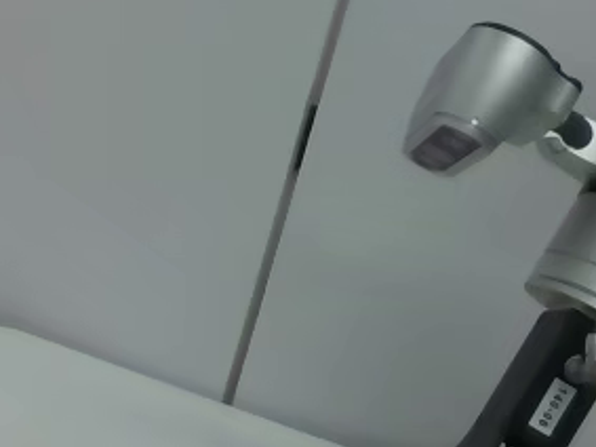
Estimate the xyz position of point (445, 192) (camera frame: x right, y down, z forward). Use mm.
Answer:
(88, -18, 784)

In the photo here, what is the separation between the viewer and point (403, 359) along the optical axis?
0.801m

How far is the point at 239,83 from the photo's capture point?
804 mm

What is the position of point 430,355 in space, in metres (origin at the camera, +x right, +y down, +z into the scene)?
(0.081, 0.081, 0.798)

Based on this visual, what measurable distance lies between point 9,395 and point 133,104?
209 mm

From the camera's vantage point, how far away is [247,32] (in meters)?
0.800

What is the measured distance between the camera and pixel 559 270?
51.0cm

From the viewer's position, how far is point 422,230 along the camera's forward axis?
0.790 m

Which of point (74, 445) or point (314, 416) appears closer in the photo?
point (74, 445)

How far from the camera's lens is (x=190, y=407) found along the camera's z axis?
0.799 metres

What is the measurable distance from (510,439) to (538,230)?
0.298 meters

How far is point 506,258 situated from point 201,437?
0.691 feet

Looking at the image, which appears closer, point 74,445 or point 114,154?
point 74,445

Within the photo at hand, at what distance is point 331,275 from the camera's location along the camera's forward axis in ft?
2.641

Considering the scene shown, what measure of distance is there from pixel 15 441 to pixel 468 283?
29.1 centimetres

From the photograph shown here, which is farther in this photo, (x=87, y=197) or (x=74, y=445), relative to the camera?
(x=87, y=197)

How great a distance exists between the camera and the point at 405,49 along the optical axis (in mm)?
779

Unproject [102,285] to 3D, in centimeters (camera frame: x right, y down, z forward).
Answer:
(-12.9, 4.1, 84.1)

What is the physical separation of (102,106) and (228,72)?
8.8 cm

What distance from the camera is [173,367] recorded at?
0.834m

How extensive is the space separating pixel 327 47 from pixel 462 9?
0.081m
